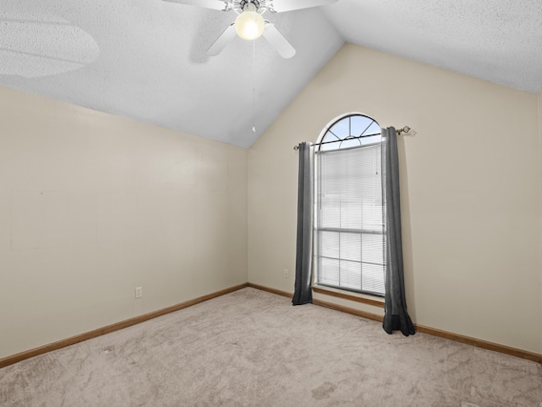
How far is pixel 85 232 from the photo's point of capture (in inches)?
103

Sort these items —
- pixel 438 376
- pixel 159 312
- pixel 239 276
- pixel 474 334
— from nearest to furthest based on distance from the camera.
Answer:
1. pixel 438 376
2. pixel 474 334
3. pixel 159 312
4. pixel 239 276

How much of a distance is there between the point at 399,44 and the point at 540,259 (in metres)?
2.17

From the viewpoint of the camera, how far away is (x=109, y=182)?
9.18 ft

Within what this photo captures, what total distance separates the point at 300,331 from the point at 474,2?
283cm

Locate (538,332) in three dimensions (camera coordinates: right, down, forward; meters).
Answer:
(2.14, 1.03, 2.36)

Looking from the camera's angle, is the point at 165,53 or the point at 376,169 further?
the point at 376,169

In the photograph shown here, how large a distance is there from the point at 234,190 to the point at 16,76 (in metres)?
2.61

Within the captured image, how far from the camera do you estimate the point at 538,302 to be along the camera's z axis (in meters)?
2.36

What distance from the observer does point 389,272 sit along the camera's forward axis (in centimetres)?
293

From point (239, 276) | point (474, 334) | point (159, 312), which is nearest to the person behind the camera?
point (474, 334)

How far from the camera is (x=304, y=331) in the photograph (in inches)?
113

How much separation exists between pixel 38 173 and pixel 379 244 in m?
3.38

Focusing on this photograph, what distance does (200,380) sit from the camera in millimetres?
2038

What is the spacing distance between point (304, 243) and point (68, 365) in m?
2.57

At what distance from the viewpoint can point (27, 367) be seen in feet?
6.98

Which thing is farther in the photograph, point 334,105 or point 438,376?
point 334,105

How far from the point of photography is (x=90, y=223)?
2659 millimetres

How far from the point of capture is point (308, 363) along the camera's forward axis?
2273mm

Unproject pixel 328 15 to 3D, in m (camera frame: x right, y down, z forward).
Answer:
(0.56, -1.84, 2.81)

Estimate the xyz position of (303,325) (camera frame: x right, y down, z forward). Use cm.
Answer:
(34, 128, 299)

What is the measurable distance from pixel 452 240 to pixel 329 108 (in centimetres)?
198

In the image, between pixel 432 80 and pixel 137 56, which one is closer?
pixel 137 56
